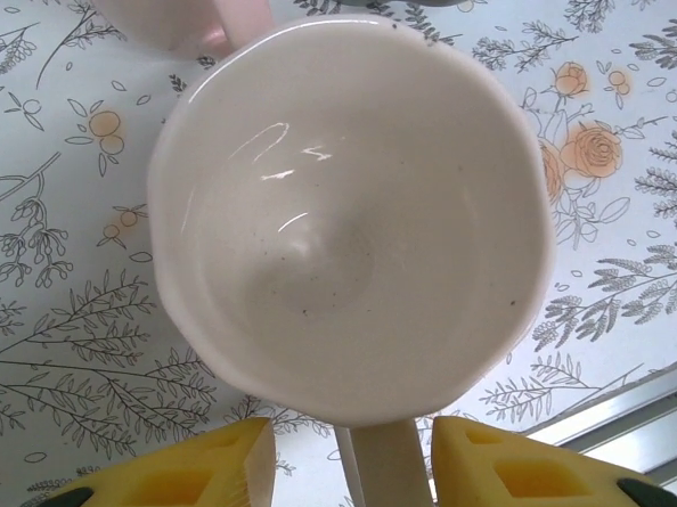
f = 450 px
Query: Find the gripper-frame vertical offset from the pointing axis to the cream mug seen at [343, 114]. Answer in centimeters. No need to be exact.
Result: Up 6 cm.
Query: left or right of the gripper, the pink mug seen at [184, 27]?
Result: Left.
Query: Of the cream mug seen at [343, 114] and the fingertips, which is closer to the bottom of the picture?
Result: The fingertips.
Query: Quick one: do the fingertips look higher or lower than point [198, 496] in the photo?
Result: Higher.
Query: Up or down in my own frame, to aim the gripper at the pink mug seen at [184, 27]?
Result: Up.
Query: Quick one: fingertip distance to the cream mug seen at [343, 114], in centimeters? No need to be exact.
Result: 8 cm.
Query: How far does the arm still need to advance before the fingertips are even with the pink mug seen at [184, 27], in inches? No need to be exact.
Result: 6 in.
